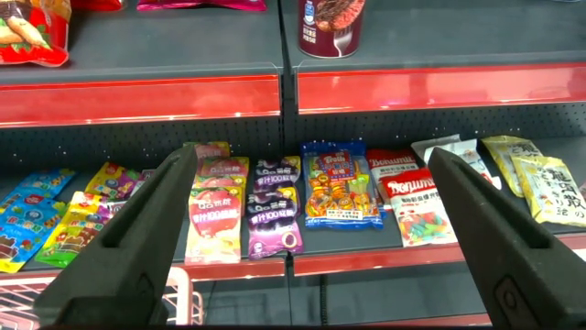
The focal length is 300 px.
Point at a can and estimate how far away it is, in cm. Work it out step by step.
Pixel: (330, 17)
Edge pixels: (298, 28), (361, 28)
Span in the image = 361 - 298 = 63 px
Real span ~ 6.6 cm
Depth = focal length * real span / span in the image = 300 * 6.6 / 63 = 31.4 cm
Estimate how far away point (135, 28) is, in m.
0.40
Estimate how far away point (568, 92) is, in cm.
34.2
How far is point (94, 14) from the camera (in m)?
0.43
